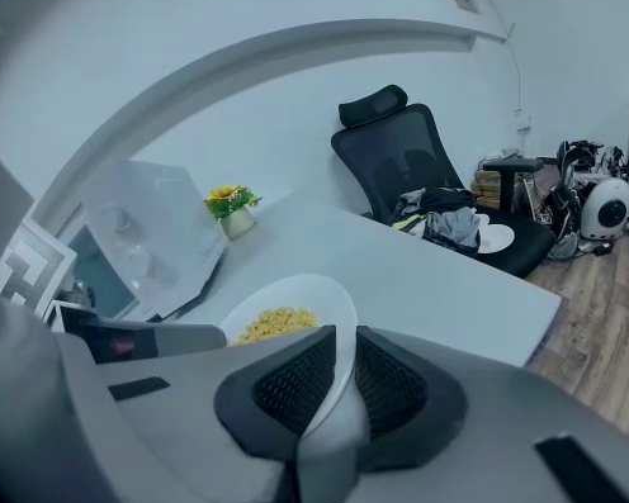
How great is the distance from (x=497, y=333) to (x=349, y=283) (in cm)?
12.3

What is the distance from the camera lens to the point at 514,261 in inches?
13.64

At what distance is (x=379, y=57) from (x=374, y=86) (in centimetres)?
20.8

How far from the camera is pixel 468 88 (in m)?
0.87

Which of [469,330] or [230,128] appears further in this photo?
[230,128]

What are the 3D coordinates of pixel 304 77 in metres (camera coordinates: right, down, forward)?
(-0.079, -0.848, 0.734)

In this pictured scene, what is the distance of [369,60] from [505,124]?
1562 mm

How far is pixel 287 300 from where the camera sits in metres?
0.16

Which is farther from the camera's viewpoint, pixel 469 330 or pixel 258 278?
pixel 258 278

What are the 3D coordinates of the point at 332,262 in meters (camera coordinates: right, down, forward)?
(0.021, 0.014, 0.222)

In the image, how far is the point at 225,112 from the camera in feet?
2.40

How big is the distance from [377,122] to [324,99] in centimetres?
30.1

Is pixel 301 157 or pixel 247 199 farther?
pixel 301 157

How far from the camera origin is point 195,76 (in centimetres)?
61.3

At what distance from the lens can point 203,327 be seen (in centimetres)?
14.6

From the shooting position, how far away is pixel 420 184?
2.355 ft

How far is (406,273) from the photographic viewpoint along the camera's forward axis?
151mm
